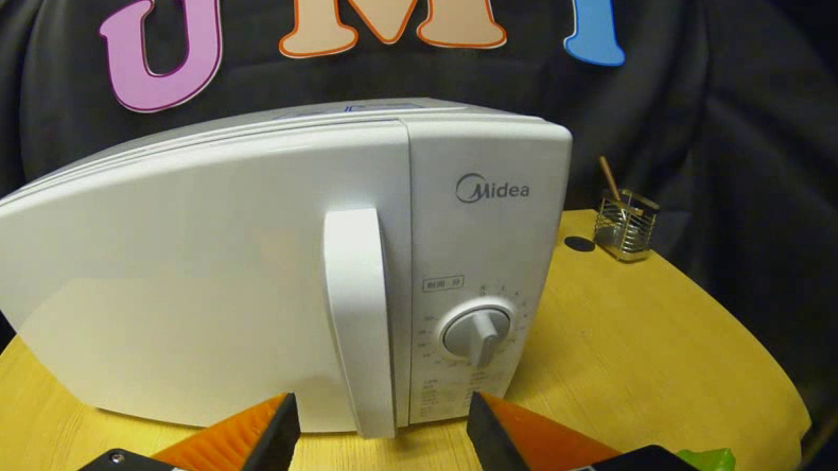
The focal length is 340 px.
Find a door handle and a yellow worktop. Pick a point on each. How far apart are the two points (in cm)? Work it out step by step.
Door handle: at (358, 321), depth ≈ 12.0 cm
Yellow worktop: at (634, 348), depth ≈ 28.8 cm
Difference across the image ≈ 30.9 cm
Depth difference = 28.8 − 12.0 = 16.8 cm
Straight-line distance = √(difference across the image² + depth difference²) = √(30.9² + 16.8²) = 35.2 cm
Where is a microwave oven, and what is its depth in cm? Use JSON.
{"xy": [230, 263], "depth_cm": 14.1}
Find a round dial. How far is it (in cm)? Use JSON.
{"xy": [477, 332], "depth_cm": 15.6}
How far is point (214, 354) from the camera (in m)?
0.173
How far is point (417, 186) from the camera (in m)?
0.128
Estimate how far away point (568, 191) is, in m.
0.576
